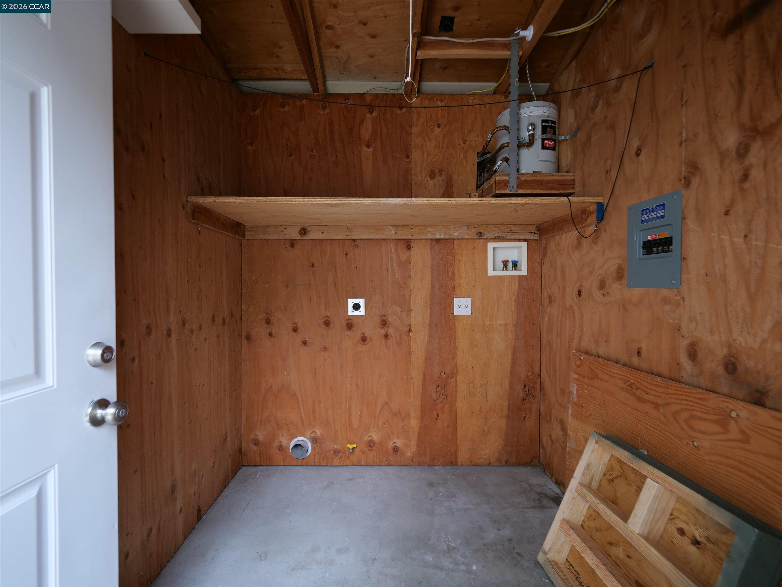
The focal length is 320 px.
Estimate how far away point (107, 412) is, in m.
0.740
